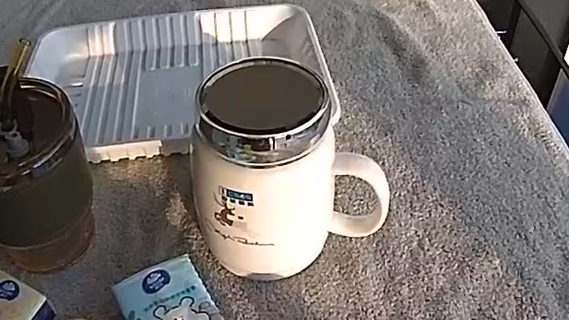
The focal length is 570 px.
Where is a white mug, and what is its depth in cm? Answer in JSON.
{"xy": [266, 163], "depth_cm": 29.9}
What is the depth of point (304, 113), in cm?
29.8
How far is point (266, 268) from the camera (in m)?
0.352
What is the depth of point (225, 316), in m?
0.341
